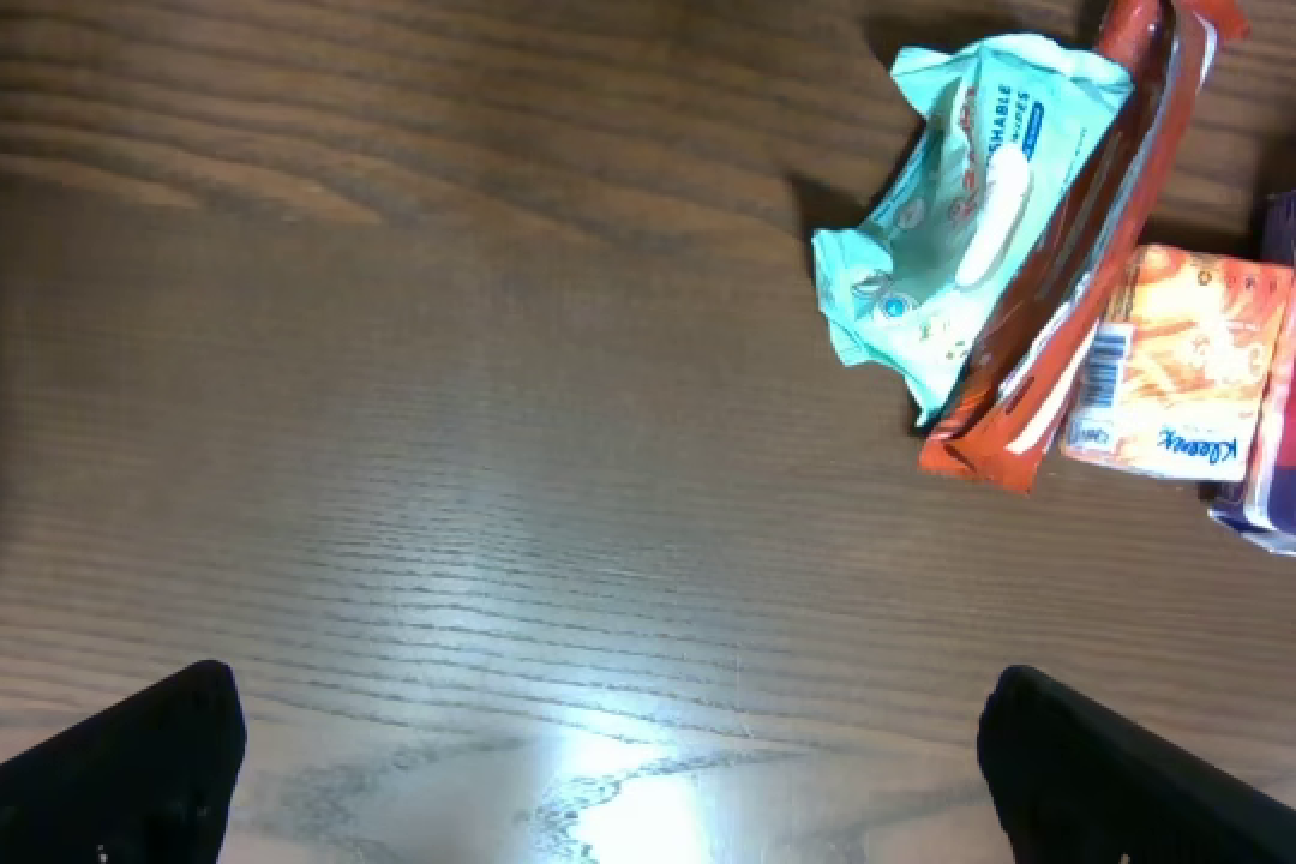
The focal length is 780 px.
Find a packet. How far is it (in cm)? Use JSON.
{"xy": [1179, 361], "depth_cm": 25.1}
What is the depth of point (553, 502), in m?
0.279
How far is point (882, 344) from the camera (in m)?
0.244
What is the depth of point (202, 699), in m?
0.091
